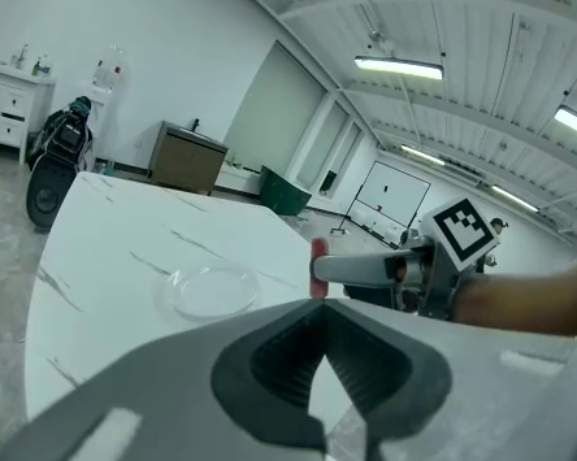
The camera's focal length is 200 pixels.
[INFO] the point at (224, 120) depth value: 100.6 in
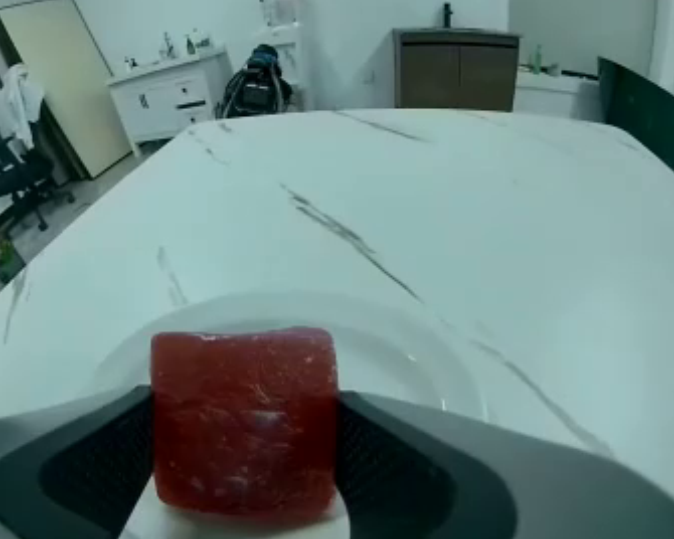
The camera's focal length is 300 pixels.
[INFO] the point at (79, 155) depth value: 83.9 in
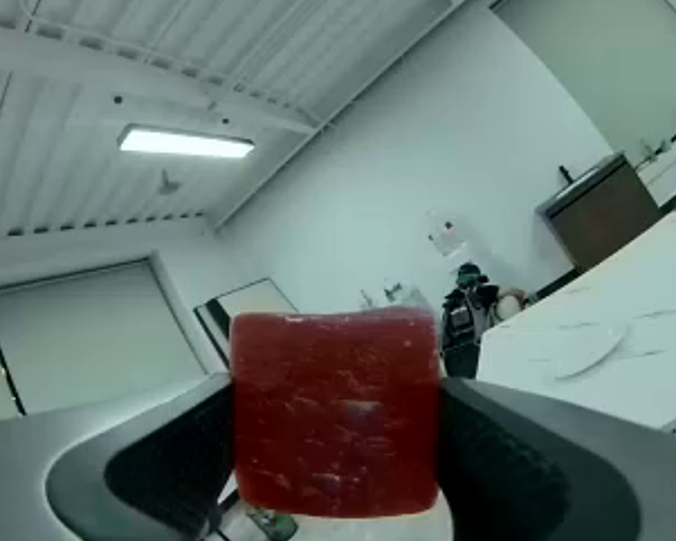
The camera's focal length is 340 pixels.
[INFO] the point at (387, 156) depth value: 132.6 in
